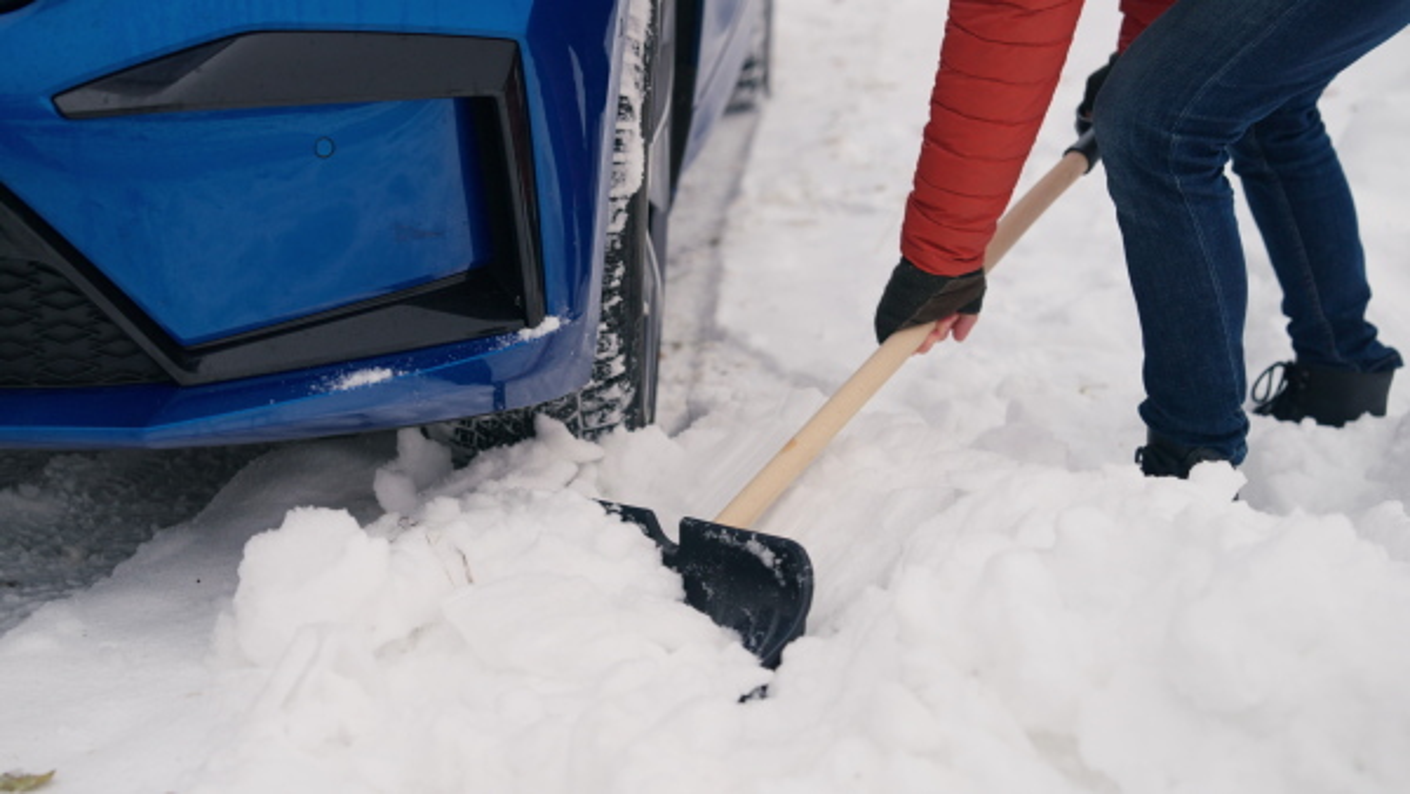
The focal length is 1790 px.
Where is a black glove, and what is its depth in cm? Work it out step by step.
Pixel: (927, 297)
Endpoints: (877, 308), (983, 285)
Size in the image = sqrt((983 - 877)^2 + (308 - 285)^2) = 108 px
Real size ≈ 18.1 cm
Distance = focal length * real size / size in the image = 1790 * 18.1 / 108 = 300.0 cm
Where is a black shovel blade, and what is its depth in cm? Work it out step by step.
Pixel: (739, 579)
Endpoints: (605, 503), (804, 623)
Size in the image = sqrt((804 - 605)^2 + (623 - 503)^2) = 232 px
Real size ≈ 35.0 cm
Distance = focal length * real size / size in the image = 1790 * 35.0 / 232 = 270.0 cm
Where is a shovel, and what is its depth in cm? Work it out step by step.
Pixel: (774, 562)
Endpoints: (703, 609), (1089, 130)
Size in the image = sqrt((1089 - 703)^2 + (609 - 130)^2) = 615 px
Real size ≈ 93.2 cm
Distance = focal length * real size / size in the image = 1790 * 93.2 / 615 = 271.3 cm
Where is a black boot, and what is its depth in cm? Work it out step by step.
Pixel: (1319, 393)
Endpoints: (1253, 393), (1390, 393)
Size in the image = 1390 - 1253 = 137 px
Real size ≈ 26.0 cm
Distance = focal length * real size / size in the image = 1790 * 26.0 / 137 = 339.7 cm
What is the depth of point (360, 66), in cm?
237.5
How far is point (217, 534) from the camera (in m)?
2.922
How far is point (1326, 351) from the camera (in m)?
3.393
